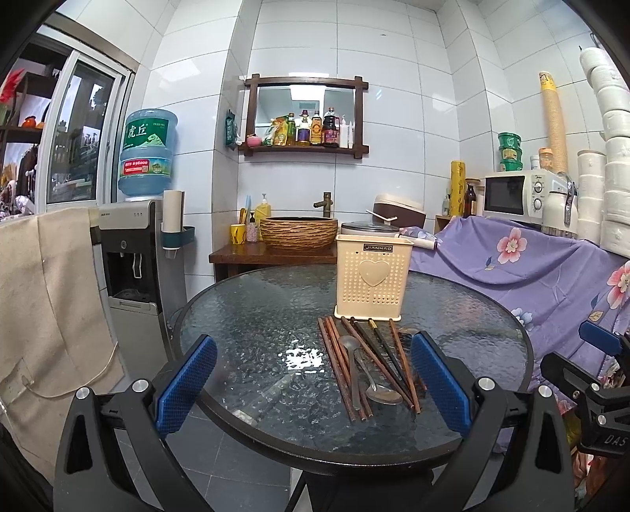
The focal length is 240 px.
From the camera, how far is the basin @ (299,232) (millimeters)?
1031 millimeters
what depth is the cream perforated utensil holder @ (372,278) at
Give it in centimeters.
43.4 centimeters
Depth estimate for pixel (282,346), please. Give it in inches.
14.3 inches
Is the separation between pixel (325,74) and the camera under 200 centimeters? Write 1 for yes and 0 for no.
1
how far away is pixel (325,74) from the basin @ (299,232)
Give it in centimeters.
112.7 centimeters
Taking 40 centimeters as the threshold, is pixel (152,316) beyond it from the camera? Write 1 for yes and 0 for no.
1
